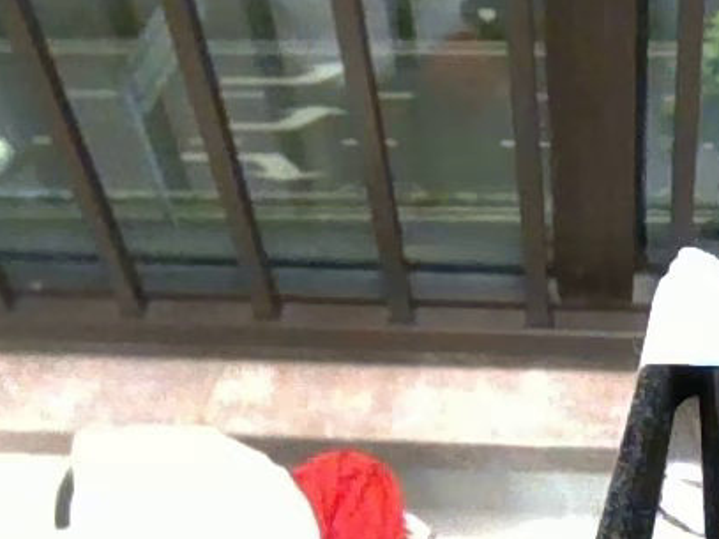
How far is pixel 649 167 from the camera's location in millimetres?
967

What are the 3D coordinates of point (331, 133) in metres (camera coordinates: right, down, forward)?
(-0.018, -0.115, 1.015)

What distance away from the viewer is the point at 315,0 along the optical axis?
3.037 ft

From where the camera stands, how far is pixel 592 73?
89.6 cm

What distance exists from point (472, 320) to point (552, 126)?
0.226 m

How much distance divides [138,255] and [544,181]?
400mm

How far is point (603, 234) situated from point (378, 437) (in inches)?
10.80

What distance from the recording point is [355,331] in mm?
1102

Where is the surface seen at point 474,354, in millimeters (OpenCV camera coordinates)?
(109, 78, 1089)

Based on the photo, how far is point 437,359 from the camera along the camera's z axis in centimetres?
110.0

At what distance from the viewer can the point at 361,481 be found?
0.905 m

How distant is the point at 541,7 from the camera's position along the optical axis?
0.868 metres

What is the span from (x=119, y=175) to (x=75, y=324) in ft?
0.540

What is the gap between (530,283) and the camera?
1045 millimetres

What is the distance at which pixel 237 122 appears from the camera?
102.6cm

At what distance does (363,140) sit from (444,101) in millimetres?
73

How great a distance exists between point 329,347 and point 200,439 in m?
0.198

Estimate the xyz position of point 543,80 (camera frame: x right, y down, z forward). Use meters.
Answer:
(0.147, -0.152, 0.919)
